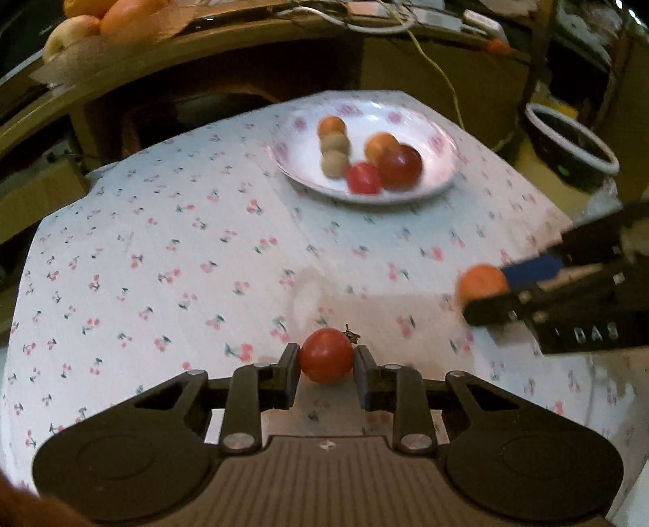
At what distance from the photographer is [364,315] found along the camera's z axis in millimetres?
190

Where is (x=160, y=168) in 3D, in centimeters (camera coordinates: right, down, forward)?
(-18.7, -12.6, 28.4)

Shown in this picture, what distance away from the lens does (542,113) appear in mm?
503

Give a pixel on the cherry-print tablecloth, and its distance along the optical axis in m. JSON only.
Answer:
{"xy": [182, 251], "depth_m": 0.218}

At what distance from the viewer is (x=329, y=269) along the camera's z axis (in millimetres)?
210

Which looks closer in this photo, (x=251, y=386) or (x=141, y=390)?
(x=251, y=386)

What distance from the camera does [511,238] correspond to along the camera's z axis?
22.7cm

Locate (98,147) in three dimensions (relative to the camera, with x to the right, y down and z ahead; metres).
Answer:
(-0.294, -0.172, 0.277)

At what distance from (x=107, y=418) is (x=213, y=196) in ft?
0.768

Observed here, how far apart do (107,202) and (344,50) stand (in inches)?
15.62

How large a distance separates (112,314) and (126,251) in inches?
2.44

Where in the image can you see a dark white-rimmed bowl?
(568,142)

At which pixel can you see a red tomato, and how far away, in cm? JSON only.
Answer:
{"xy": [326, 355], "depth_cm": 13.7}

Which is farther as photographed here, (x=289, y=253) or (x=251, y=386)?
(x=289, y=253)

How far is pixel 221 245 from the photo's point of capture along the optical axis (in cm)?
22.2

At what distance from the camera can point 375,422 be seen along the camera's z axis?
152mm

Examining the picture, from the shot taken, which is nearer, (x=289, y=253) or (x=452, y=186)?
(x=289, y=253)

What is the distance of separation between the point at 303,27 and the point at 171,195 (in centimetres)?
26.0

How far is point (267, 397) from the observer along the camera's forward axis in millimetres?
98

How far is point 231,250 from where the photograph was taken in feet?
0.720
